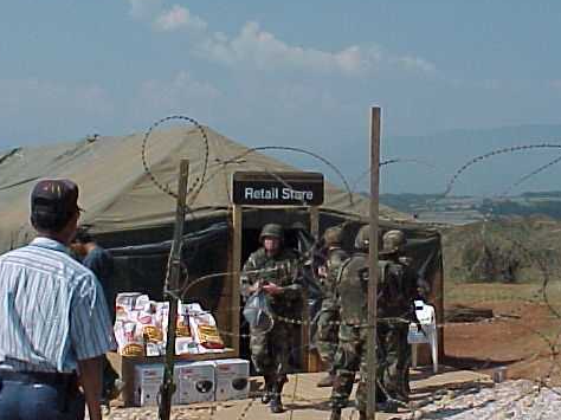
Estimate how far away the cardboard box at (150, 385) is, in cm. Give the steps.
Endpoints: (149, 363), (147, 406)
Real span: about 37.2 cm
Apparent span = sqrt((149 - 147)^2 + (406 - 363)^2) = 43 px
Focal length: about 1160 px
Depth = focal length * real span / apparent span = 1160 * 37.2 / 43 = 1003.5 cm
